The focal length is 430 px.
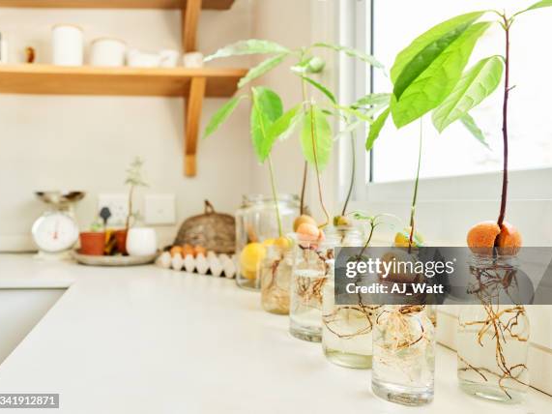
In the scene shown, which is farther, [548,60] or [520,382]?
[548,60]

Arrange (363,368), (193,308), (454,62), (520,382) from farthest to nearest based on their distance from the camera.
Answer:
1. (193,308)
2. (363,368)
3. (520,382)
4. (454,62)

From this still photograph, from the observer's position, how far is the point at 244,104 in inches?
69.5

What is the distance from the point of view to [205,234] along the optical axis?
138 centimetres

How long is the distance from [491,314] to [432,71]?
0.24m

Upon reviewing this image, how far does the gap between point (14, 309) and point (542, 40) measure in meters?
1.20

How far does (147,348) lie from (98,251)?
90 cm

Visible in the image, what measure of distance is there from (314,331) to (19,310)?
82 centimetres

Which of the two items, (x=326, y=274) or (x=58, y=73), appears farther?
(x=58, y=73)

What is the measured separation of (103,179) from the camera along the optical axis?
5.57ft

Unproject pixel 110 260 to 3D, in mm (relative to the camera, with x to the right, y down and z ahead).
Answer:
(-500, 162, 1321)

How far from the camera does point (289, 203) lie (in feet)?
3.48

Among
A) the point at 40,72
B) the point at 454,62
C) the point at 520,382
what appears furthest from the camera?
the point at 40,72

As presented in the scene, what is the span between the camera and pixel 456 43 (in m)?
0.33

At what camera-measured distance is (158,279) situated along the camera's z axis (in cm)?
112

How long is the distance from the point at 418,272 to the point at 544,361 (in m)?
0.17

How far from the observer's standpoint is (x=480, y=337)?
43 cm

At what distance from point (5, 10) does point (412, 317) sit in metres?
1.88

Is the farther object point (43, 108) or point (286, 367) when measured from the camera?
point (43, 108)

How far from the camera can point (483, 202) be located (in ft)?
1.79

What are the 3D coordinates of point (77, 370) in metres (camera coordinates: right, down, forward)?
(-0.23, 0.19, 0.50)

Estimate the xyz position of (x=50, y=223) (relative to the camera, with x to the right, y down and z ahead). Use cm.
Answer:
(-74, 6, 144)

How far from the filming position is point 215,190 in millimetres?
1762
